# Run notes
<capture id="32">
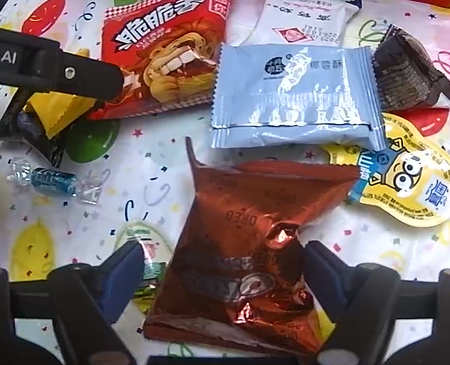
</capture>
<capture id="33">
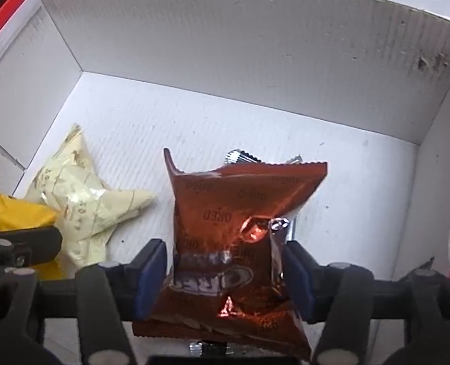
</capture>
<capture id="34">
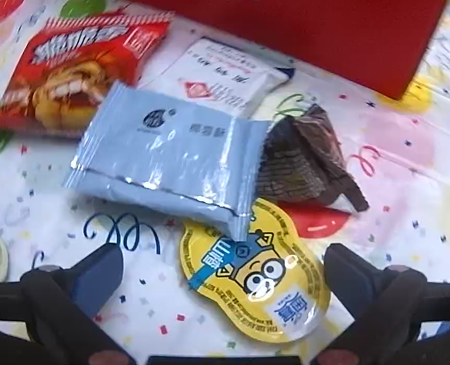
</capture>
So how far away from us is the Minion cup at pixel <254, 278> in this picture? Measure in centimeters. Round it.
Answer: approx. 16 cm
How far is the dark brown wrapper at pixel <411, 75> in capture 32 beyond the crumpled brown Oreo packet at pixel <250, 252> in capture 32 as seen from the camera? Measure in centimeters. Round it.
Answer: approx. 4 cm
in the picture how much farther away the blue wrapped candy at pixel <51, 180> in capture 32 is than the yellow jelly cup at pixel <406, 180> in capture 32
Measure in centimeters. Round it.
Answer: approx. 5 cm
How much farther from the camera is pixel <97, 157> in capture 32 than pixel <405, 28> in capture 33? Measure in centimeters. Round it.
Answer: 7 cm
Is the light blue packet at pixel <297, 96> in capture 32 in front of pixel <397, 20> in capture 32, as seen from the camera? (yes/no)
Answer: yes
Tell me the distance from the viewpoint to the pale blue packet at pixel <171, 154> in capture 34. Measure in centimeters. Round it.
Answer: approx. 17 cm
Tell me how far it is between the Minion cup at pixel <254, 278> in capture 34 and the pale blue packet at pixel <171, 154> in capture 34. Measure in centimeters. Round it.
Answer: approx. 7 cm
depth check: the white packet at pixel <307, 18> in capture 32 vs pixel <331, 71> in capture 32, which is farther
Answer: the white packet at pixel <307, 18> in capture 32
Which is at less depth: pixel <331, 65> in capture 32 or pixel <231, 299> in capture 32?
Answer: pixel <231, 299> in capture 32
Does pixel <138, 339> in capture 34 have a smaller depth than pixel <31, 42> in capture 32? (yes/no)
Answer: no
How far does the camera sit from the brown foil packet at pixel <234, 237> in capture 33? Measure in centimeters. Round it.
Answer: approx. 14 cm
